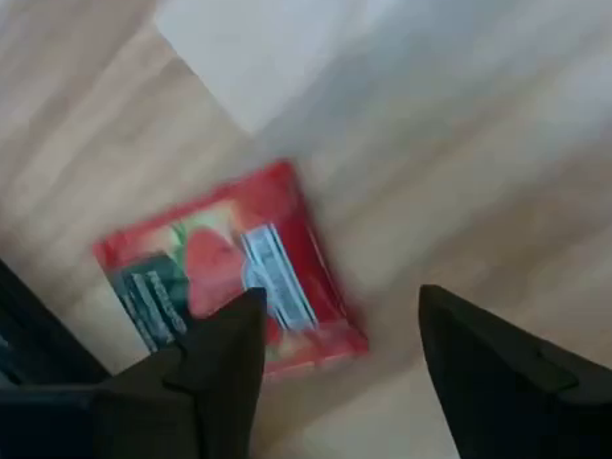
Q1. Which would the camera see as farther away: the point at (443, 335) or the point at (582, 294)? Format: JSON
A1. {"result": "point at (582, 294)"}

Q2. What's farther from the viewpoint: the point at (479, 394) or the point at (545, 80)? Format: JSON
A2. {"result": "point at (545, 80)"}

Q3. How far away does the point at (413, 287) sit from the point where this was shot, in centimetres? Round it. Format: JSON
A3. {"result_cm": 13}

Q4. Tell me the distance from the viewpoint to the point at (271, 152). Report lengths in centimetres. Round it. Format: JSON
A4. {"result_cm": 12}

Q5. I'd like the distance from the camera to the point at (372, 250). Report lengths in centimetres. Round it. Format: JSON
A5. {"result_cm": 13}

Q6. distance the point at (582, 294) and the point at (413, 287)
Report lengths in centimetres. Round it. Format: JSON
A6. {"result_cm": 5}

